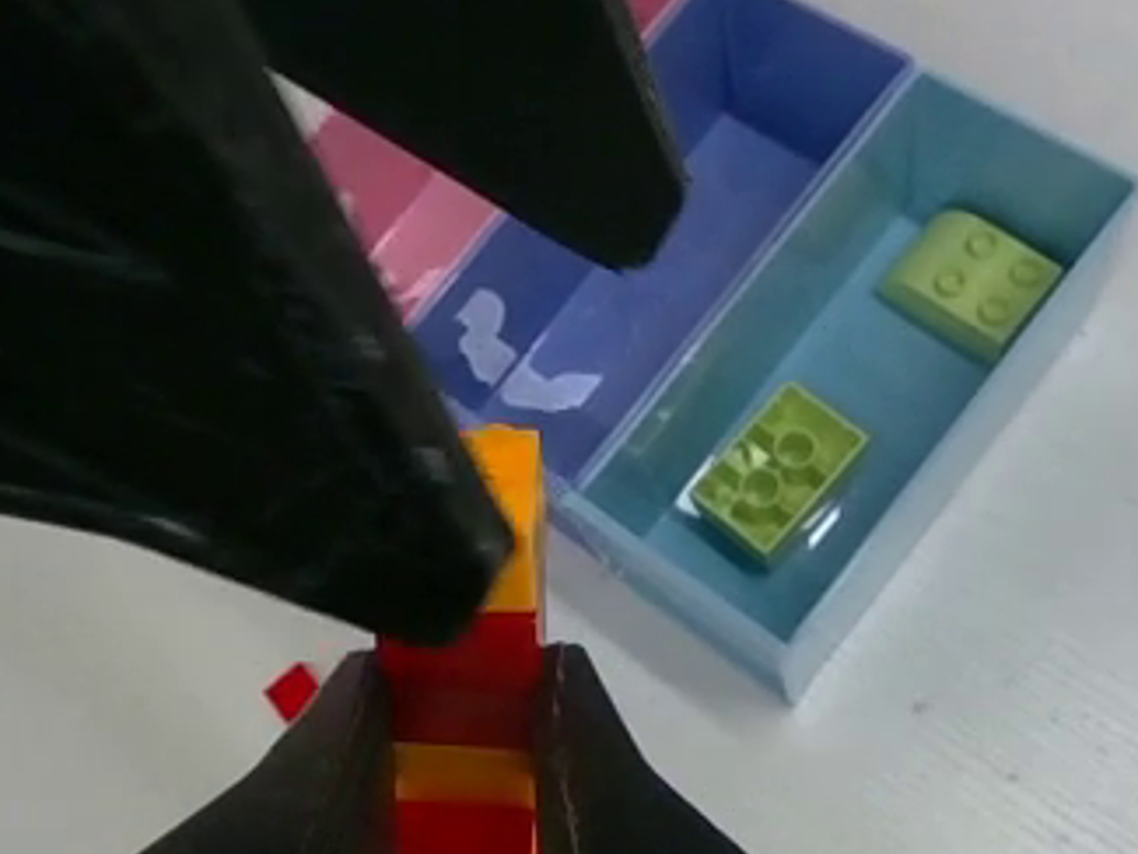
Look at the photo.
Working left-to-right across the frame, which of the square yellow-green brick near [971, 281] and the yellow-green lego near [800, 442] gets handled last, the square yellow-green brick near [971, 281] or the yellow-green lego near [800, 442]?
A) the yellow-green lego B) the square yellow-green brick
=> B
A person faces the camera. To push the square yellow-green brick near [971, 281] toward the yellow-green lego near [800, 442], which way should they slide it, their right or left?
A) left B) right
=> B
